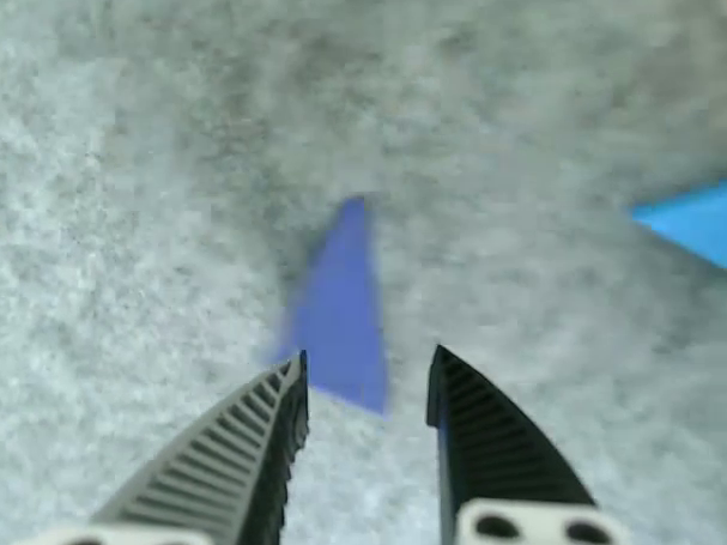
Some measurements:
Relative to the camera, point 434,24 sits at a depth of 136 millimeters.
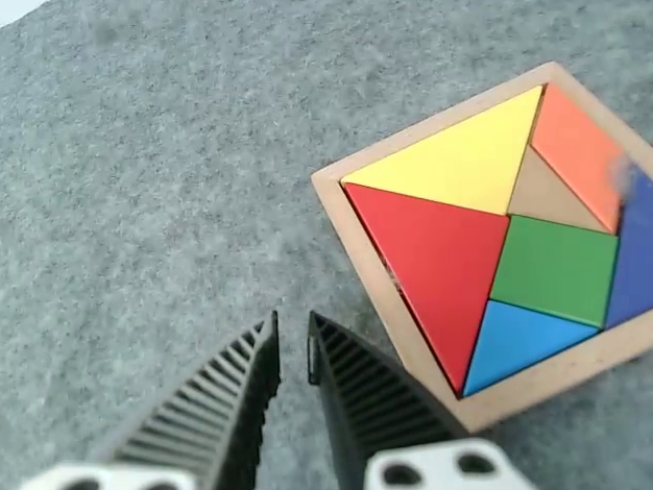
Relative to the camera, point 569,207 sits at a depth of 169 millimeters.
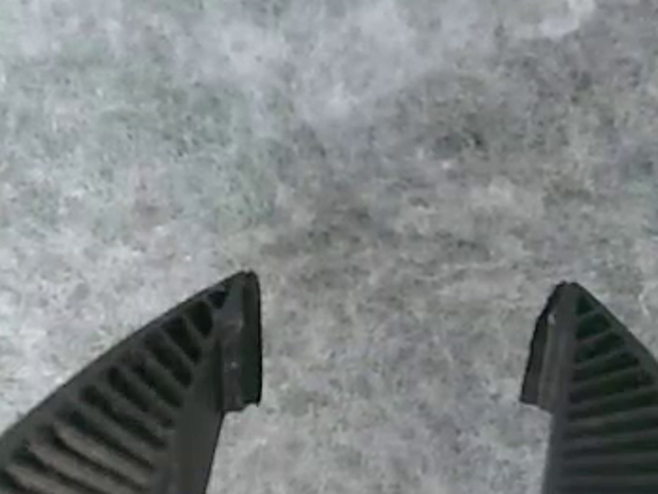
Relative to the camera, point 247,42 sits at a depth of 134 millimeters.
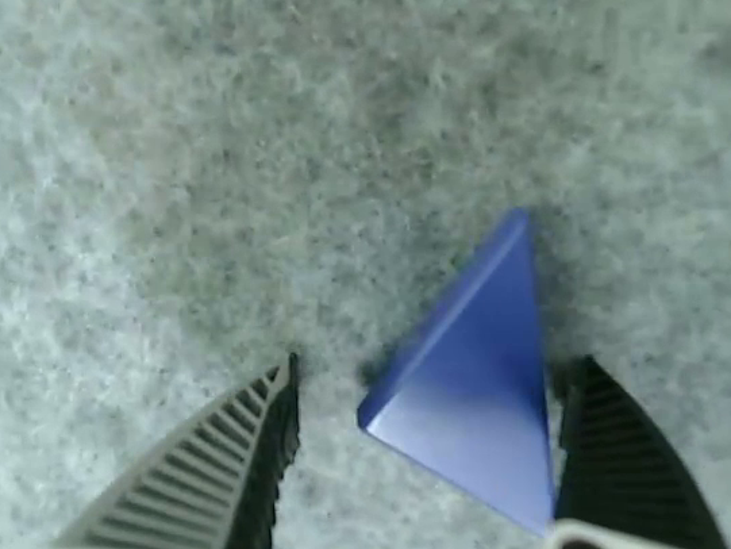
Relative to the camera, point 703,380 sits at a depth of 128 millimeters.
